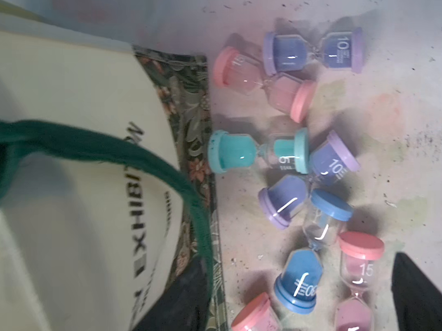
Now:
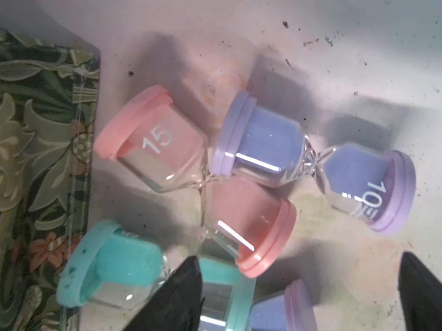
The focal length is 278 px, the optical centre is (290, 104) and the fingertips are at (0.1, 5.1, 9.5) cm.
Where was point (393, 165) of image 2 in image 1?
[352, 32]
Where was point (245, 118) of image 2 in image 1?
[273, 41]
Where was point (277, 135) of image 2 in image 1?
[290, 43]
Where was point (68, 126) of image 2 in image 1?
[196, 94]
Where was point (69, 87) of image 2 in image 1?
[195, 73]
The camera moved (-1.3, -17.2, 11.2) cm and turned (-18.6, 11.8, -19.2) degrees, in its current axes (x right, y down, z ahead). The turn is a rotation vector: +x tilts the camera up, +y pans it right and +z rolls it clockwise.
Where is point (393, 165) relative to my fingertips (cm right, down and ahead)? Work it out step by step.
Same point in image 1: (352, 32)
Lens distortion: small
With the camera's turn undone = (352, 32) rotated by (18.6, -11.8, 19.2) degrees = (337, -52)
Shift in y = -52 - 165 = -217 px
Pixels from centre = -52 - 104 = -156 px
Depth = (focal length × move down - pixels from centre × move ahead) / shift = (278 × (-17.2) - (-156) × 11.2) / (-217) = (-4781.6 - (-1747.2)) / (-217) = -3034.4 / (-217) = 14.0 cm
Right of the camera ≈ 5.2 cm
Down from the camera ≈ 2.8 cm
From the fingertips = (right, down, depth) - fingertips = (5.2, 2.8, 14.0) - (0.1, 5.1, 9.5) = (5.1, -2.3, 4.5) cm
If I closed now, would that point be between the fingertips? no
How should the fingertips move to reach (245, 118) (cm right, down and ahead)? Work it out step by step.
Same point in image 1: (273, 41)
Lens distortion: small
With the camera's turn undone = (273, 41) rotated by (18.6, -11.8, 19.2) degrees = (251, -81)
Shift in y = -81 - 118 = -199 px
Pixels from centre = -81 - 104 = -185 px
Depth = (focal length × move down - pixels from centre × move ahead) / shift = (278 × (-17.2) - (-185) × 11.2) / (-199) = (-4781.6 - (-2072)) / (-199) = -2709.6 / (-199) = 13.6 cm
Right of the camera = (x - centre x) × depth / focal length = (245 - 290) × 13.6 / 278 = -2.2 cm
Down from the camera = (y - centre y) × depth / focal length = (118 - 104) × 13.6 / 278 = 0.7 cm
From the fingertips = (right, down, depth) - fingertips = (-2.2, 0.7, 13.6) - (0.1, 5.1, 9.5) = (-2.3, -4.4, 4.1) cm
If I closed now, would that point be between the fingertips? no
